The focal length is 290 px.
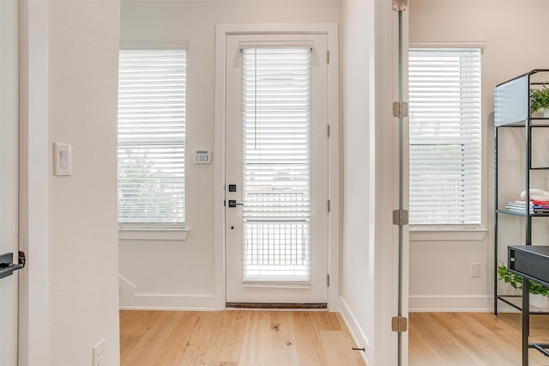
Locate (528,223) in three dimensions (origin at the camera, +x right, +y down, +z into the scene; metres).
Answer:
(2.05, 0.33, 2.33)

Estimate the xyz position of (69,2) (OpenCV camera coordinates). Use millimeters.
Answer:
(-814, -715, 1146)

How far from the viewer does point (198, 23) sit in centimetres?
272

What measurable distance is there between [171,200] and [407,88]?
7.10 feet

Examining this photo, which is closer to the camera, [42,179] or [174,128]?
[42,179]

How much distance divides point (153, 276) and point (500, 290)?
324 cm

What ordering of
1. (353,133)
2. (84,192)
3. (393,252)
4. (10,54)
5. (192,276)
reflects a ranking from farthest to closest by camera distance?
(192,276) → (353,133) → (393,252) → (84,192) → (10,54)

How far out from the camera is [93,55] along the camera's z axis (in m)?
1.30

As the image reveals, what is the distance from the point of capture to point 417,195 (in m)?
2.72

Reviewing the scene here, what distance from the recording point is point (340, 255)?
106 inches

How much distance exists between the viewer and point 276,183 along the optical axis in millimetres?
2709

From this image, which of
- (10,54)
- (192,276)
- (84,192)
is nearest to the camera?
(10,54)

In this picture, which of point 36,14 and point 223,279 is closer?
point 36,14

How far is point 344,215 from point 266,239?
75cm

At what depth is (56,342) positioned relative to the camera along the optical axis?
1.09m

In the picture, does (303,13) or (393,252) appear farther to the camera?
(303,13)

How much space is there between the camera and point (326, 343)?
213 centimetres

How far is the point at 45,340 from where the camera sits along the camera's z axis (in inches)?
40.1

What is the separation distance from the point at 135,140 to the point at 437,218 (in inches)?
115

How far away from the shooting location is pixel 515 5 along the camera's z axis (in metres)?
2.69

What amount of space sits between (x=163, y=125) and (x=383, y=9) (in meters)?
2.04

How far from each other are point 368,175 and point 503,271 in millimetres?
1744

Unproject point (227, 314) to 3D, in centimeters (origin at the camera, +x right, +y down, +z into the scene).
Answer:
(-42, 118, 260)
